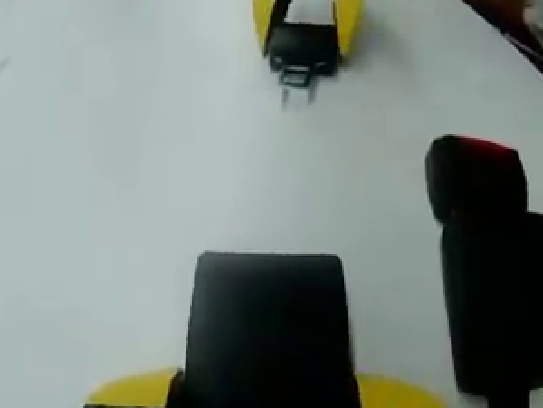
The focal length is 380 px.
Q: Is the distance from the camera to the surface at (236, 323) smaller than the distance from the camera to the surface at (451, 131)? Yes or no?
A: Yes.
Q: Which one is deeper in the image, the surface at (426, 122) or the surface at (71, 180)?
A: surface at (426, 122)
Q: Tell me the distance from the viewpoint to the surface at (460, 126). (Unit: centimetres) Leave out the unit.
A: 23.7
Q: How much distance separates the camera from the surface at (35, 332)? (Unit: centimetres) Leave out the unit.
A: 12.9
